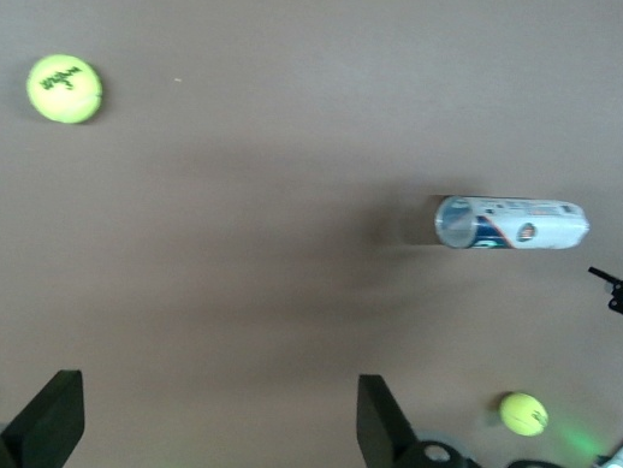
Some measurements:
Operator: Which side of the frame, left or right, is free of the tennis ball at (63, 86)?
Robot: right
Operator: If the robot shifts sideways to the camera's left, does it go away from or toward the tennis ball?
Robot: toward
